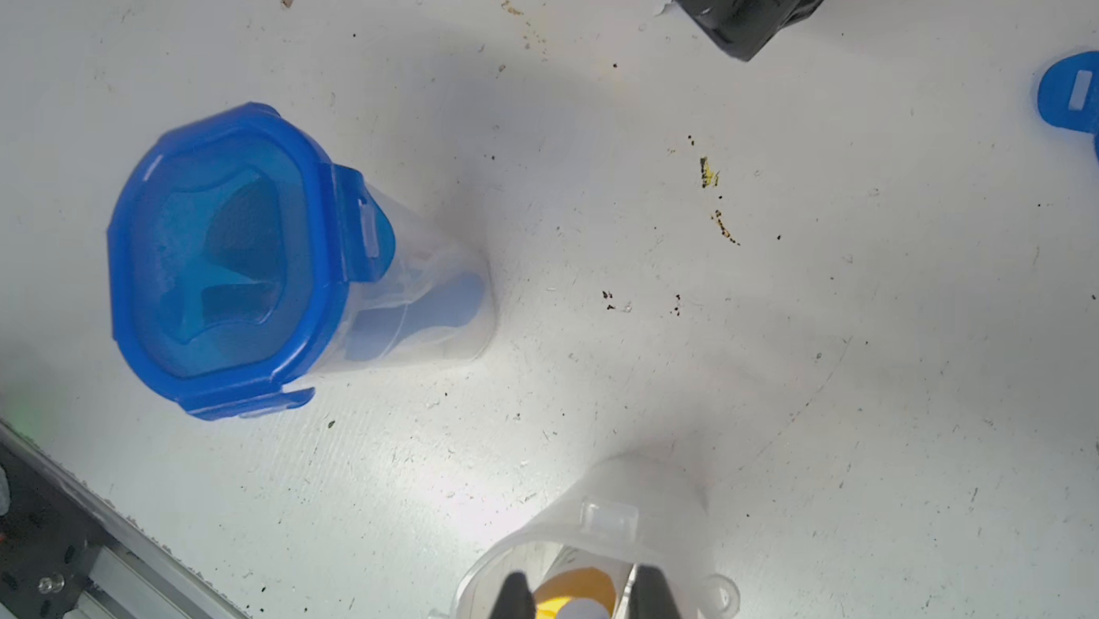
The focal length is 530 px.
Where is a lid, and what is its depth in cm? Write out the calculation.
Pixel: (248, 230)
Edges: (158, 392), (308, 137)
Size in the image = sqrt((308 - 158)^2 + (392 - 137)^2) = 296 px
Actual size ≈ 8.2 cm
Depth = focal length * actual size / size in the image = 530 * 8.2 / 296 = 14.7 cm
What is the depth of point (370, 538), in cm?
29.0
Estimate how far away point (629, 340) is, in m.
0.271
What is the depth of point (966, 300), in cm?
24.1
